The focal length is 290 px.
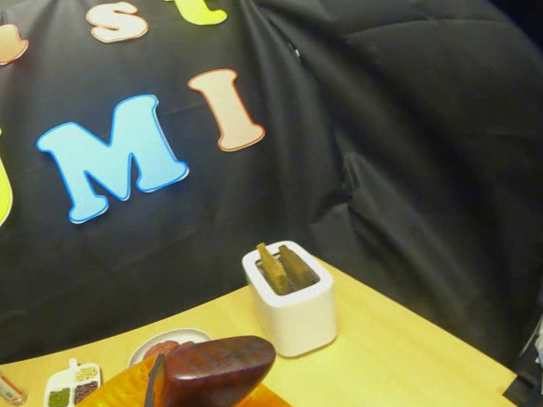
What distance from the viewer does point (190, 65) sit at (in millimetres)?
804

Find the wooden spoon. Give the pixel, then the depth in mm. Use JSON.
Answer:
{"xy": [211, 378], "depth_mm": 59}

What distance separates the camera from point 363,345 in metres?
0.468

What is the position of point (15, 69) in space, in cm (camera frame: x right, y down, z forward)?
(-65.8, -49.0, 47.6)

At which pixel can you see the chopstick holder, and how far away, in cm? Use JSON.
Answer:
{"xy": [293, 299], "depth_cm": 43.5}

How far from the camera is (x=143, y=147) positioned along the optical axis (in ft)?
2.350

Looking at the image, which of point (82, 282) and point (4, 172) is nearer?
point (4, 172)

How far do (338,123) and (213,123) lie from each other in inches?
17.80

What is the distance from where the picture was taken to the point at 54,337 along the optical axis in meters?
0.572

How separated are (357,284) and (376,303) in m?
0.092

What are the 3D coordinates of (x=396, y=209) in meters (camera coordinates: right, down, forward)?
(0.432, 0.008, 0.906)

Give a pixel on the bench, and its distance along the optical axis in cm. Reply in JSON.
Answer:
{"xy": [395, 374], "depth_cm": 37.7}

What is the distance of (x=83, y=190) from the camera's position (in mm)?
625

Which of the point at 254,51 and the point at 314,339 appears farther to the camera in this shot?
the point at 254,51

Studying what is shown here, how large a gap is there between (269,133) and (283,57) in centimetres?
35.7

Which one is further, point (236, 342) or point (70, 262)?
point (70, 262)

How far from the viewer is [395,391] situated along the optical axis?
1.118 feet

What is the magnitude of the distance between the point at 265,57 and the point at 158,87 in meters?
0.440

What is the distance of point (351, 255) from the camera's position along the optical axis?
1007mm

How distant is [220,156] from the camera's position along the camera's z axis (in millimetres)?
858
